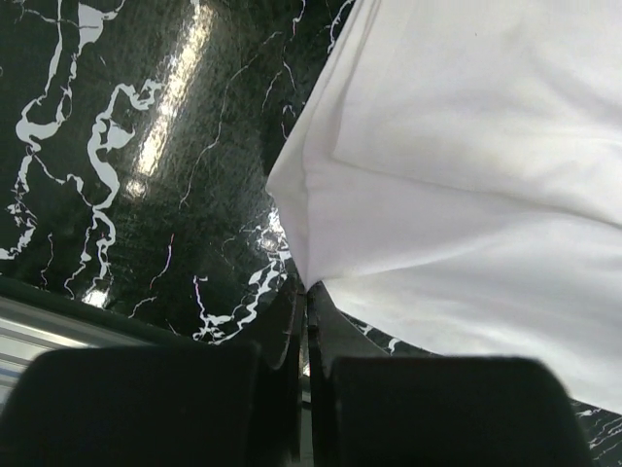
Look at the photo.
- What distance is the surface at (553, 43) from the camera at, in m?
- 0.226 m.
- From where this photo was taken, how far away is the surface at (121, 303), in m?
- 0.301 m.
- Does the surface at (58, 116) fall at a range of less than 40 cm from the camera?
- Yep.
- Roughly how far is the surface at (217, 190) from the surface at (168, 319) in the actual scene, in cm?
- 12.6 cm.
